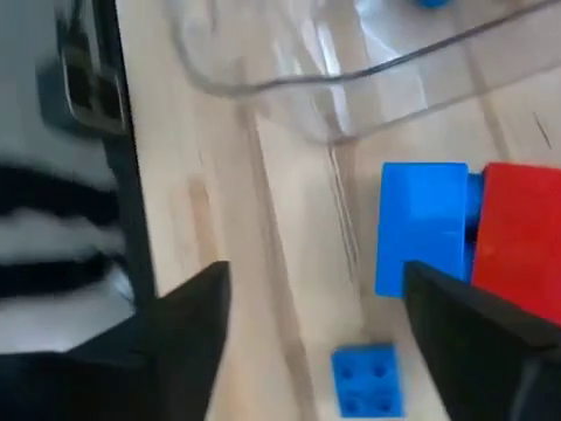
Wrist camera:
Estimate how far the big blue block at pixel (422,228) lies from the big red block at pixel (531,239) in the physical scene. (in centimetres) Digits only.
4
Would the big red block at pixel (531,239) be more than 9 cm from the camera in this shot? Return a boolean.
True
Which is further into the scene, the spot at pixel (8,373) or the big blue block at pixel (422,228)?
big blue block at pixel (422,228)
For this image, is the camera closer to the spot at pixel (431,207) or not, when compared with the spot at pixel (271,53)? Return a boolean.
True
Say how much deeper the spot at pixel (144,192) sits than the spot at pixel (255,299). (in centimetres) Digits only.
4
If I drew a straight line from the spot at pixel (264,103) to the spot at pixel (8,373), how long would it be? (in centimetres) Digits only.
23
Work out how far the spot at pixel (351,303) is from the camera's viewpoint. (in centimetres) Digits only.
22
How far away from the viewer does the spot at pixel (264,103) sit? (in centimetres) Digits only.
25
